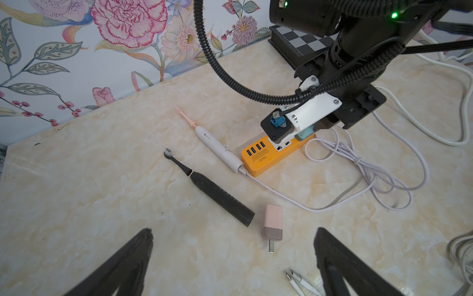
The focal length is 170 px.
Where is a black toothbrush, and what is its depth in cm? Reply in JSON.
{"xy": [235, 208], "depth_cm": 27.7}
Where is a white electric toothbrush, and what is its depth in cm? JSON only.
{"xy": [220, 150], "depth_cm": 33.5}
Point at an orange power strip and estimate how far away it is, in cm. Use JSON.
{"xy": [261, 155], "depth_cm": 31.0}
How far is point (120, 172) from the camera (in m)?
0.345
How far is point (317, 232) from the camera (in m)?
0.094
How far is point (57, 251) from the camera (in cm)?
28.4
